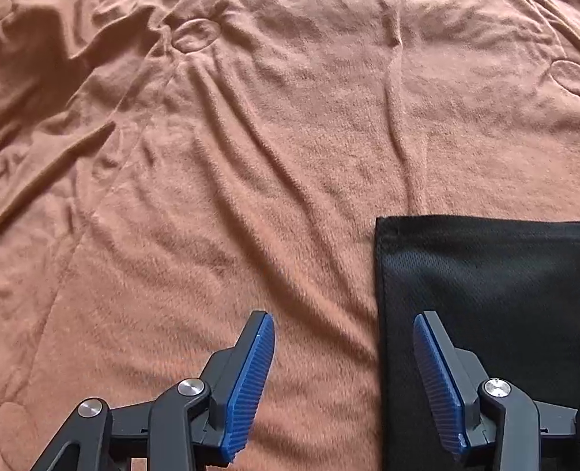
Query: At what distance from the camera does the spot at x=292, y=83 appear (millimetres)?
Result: 265
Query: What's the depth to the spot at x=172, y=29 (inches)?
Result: 12.3
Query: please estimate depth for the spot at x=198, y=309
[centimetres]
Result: 19.0
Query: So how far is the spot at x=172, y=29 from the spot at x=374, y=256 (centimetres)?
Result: 31.0
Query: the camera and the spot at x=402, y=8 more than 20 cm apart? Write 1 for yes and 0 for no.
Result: 1
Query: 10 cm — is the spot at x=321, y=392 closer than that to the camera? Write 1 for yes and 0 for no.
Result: 0
